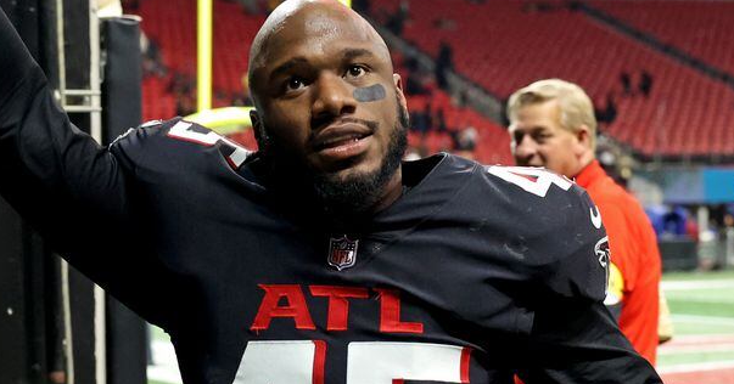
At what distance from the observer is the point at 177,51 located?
1233 inches

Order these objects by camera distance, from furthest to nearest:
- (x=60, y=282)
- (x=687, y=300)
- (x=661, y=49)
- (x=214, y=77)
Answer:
1. (x=661, y=49)
2. (x=214, y=77)
3. (x=687, y=300)
4. (x=60, y=282)

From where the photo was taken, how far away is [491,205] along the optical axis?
1966 millimetres

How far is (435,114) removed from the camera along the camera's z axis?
29.6 m

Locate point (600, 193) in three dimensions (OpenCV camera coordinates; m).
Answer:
(0.67, 0.00, 4.02)

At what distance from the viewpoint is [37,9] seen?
9.14 feet

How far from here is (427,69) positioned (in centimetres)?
3359

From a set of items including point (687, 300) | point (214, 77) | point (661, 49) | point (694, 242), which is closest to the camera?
point (687, 300)

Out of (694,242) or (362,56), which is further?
(694,242)

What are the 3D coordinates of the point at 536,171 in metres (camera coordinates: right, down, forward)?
(0.25, -0.03, 2.09)

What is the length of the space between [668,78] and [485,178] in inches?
1349

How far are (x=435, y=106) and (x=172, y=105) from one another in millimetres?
6360

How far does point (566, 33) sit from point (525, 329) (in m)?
36.0

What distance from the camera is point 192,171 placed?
1.99m

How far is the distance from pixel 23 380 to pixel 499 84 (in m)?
31.5

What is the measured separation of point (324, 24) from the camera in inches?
74.1

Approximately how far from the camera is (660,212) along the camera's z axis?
85.2 ft

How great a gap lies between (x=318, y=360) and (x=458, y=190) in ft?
1.08

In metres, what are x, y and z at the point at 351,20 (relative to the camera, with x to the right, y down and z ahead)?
(-0.02, -0.24, 1.91)

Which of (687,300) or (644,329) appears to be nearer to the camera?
(644,329)

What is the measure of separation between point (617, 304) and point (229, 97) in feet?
81.7

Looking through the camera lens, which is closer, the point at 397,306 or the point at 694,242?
the point at 397,306

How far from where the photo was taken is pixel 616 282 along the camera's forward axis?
12.4 feet
